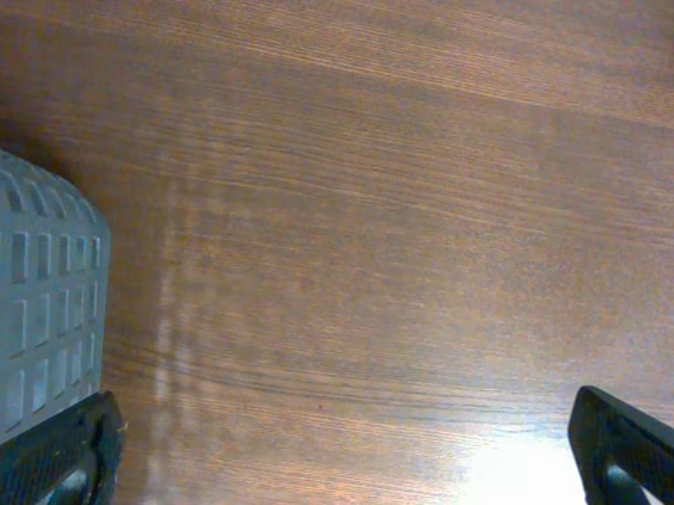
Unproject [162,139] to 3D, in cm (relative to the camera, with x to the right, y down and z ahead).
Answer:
(-14.1, -9.1, 37.1)

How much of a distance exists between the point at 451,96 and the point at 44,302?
32.5cm

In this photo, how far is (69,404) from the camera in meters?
0.30

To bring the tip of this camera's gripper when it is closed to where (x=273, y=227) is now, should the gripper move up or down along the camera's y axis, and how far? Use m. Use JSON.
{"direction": "up", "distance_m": 0.054}

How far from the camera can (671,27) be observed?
37.7 centimetres

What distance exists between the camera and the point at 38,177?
272 millimetres

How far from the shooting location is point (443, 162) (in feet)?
1.23

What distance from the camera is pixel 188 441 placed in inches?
14.70

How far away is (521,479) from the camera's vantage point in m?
0.38

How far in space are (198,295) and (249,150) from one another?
0.12 meters

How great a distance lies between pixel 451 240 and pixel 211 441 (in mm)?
257

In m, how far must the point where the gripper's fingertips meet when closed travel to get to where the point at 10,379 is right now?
0.21

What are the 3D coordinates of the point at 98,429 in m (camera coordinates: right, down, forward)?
(-0.046, 0.035, 0.090)

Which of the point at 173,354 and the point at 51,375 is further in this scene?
the point at 173,354

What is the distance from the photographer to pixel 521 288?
377 mm

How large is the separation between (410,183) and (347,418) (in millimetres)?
201

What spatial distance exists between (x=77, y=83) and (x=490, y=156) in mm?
341

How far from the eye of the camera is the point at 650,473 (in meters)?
0.07

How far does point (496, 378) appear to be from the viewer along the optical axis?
1.239 feet

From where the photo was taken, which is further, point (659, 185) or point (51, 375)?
point (659, 185)

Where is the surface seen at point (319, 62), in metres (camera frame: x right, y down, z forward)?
(-0.014, -0.156, 0.373)

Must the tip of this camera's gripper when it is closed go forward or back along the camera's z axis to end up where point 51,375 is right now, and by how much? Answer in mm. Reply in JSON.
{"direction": "forward", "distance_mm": 180}

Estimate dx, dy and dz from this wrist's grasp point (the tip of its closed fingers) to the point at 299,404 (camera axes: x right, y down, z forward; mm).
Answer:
(-32, 91, 280)

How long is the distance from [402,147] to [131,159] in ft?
0.72
